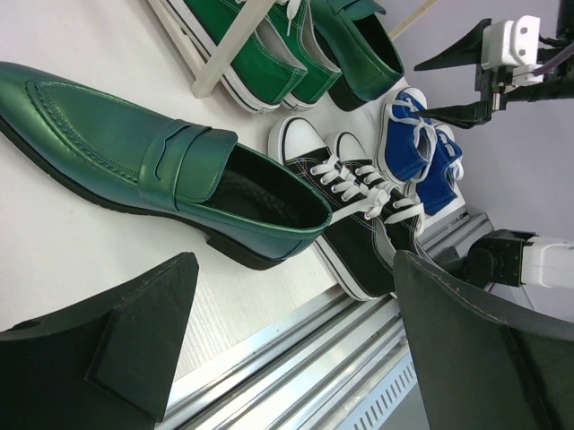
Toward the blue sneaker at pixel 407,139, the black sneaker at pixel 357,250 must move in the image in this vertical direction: up.
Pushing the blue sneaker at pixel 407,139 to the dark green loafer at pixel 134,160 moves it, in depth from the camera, closer
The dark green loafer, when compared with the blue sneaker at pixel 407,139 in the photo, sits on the left.
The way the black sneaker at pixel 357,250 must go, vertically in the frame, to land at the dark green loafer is up.
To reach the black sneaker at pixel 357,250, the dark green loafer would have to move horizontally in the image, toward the right.
